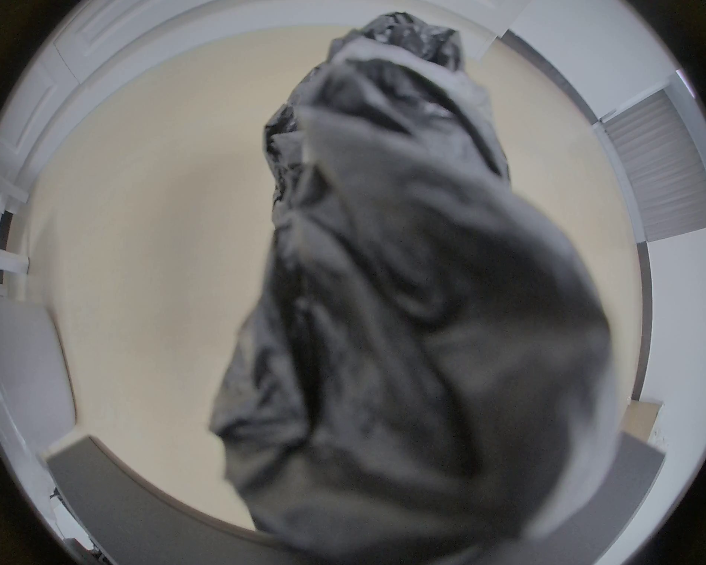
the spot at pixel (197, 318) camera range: 4.7 in
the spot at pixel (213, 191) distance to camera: 5.1 in
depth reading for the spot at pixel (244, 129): 5.2 in
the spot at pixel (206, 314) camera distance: 4.7 in
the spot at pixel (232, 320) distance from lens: 4.8 in
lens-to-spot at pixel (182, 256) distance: 4.8 in
